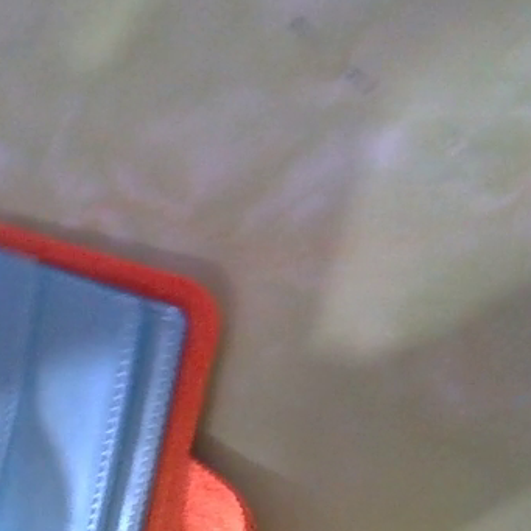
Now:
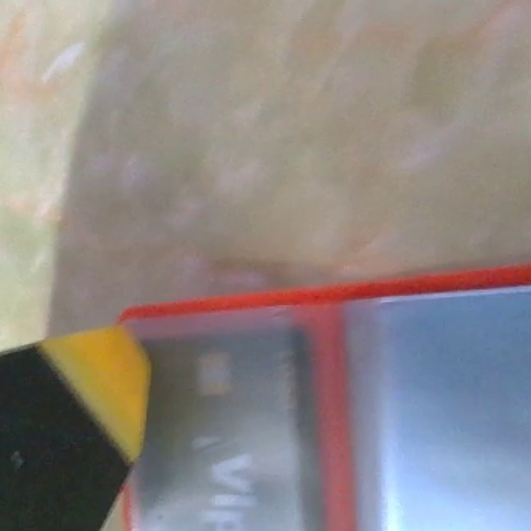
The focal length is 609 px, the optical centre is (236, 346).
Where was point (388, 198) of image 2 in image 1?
out of view
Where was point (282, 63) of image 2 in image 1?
out of view
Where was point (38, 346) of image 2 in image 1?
moved
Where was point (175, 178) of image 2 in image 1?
out of view
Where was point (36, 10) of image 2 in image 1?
out of view
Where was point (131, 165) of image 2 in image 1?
out of view
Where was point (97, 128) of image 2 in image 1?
out of view
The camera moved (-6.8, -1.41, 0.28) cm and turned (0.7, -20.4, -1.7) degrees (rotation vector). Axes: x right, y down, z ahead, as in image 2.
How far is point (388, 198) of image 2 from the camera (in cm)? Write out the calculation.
In image 1: out of view, so can't triangulate
Depth by eye ≈ 15.1 cm
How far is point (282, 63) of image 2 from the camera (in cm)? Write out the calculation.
In image 1: out of view, so can't triangulate
Depth by eye ≈ 16.8 cm
